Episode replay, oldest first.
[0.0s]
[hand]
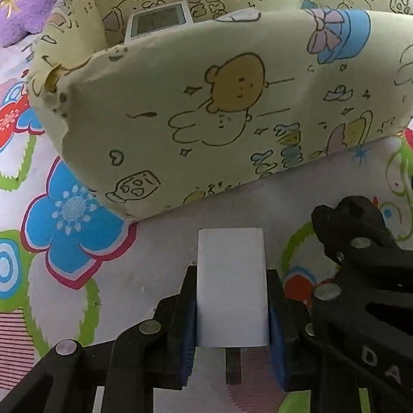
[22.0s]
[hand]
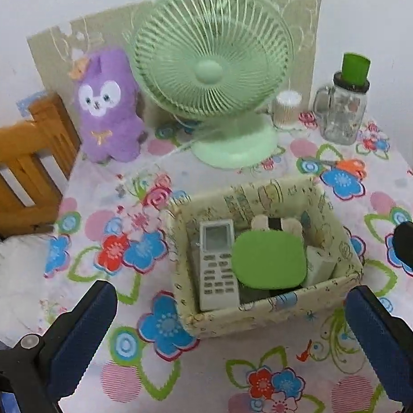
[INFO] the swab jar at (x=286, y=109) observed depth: 0.53 m
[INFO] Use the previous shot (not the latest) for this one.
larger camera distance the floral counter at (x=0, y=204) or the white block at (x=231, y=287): the floral counter
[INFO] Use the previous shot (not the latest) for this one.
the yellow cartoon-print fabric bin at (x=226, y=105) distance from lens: 0.09 m
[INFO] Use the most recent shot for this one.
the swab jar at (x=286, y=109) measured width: 0.06 m
